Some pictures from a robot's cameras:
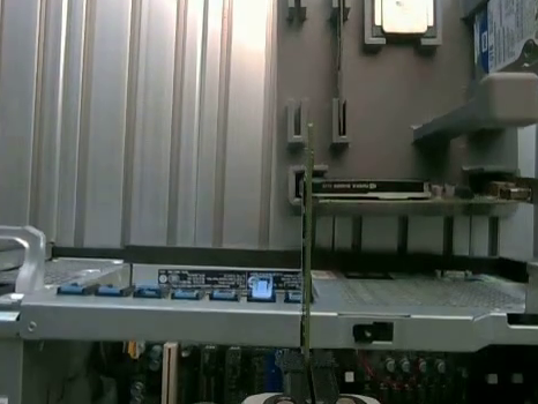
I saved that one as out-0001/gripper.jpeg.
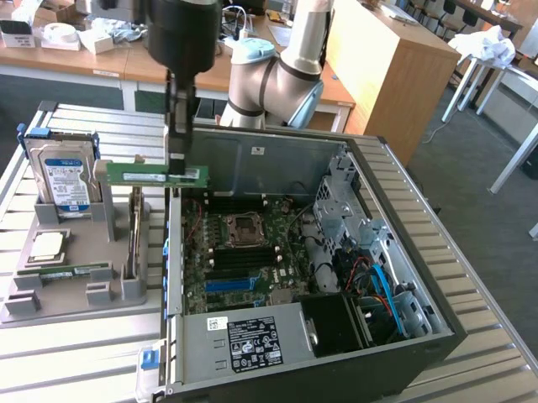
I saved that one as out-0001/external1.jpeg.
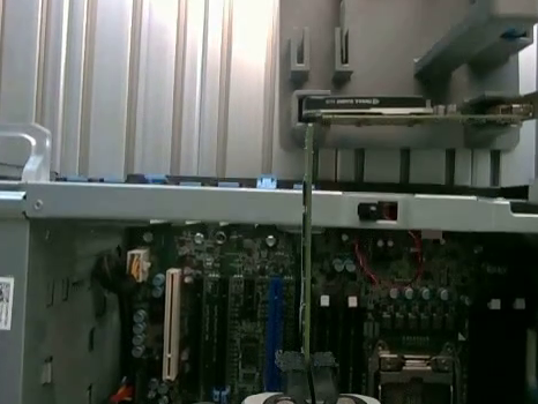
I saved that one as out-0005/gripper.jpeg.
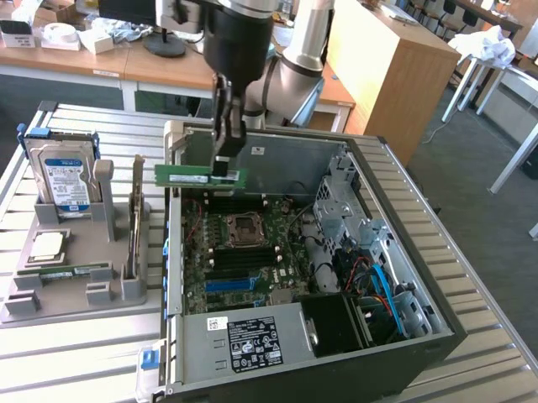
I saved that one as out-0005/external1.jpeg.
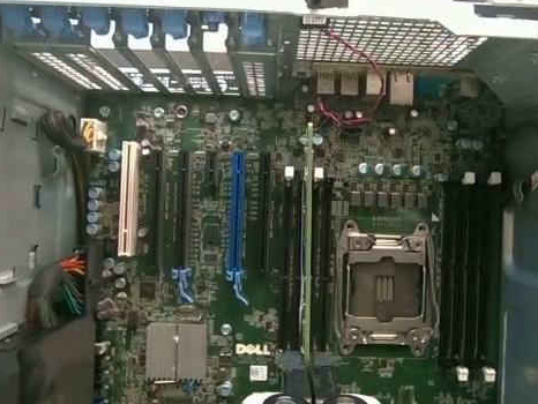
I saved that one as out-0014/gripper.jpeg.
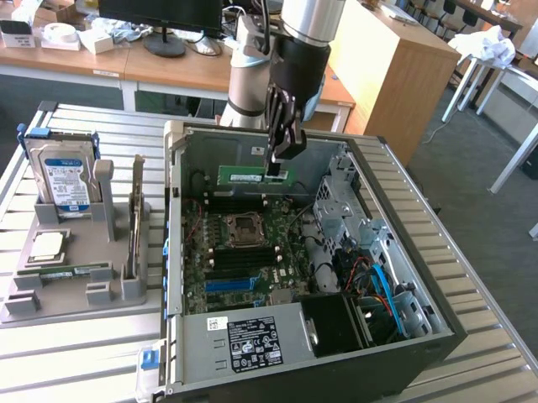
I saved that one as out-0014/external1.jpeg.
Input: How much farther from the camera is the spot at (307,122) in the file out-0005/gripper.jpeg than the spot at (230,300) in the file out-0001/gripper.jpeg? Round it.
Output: 9 centimeters
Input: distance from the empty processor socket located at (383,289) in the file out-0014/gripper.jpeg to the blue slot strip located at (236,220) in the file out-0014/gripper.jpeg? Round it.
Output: about 12 centimeters
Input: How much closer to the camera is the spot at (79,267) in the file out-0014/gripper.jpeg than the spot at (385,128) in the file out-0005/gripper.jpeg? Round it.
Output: 6 centimeters
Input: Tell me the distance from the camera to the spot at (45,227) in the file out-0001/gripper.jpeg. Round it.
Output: about 39 centimeters
